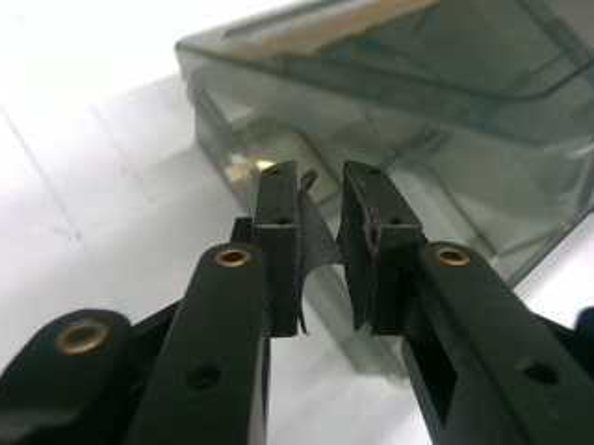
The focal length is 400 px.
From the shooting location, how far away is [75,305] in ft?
0.474

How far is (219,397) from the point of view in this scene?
0.164 feet

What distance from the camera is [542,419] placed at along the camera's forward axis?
1.81 inches

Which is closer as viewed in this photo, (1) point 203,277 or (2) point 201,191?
(1) point 203,277

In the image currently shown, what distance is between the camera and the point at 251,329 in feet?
0.200

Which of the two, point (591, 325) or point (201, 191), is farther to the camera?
point (201, 191)

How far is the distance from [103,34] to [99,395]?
0.608ft

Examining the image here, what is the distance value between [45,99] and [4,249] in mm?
66

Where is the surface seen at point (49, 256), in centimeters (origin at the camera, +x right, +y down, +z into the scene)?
(-9.1, 1.3, 14.8)

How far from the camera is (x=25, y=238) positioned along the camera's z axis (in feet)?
0.486

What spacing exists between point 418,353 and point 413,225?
0.026m

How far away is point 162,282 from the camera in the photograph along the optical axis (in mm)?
155

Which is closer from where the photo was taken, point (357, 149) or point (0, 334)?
point (0, 334)

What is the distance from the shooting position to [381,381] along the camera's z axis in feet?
0.536

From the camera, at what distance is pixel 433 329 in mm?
75

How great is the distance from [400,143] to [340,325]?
0.307ft

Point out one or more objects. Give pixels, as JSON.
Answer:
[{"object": "box", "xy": [461, 138]}]

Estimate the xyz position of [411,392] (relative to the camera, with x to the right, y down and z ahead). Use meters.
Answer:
(0.047, 0.070, 0.165)
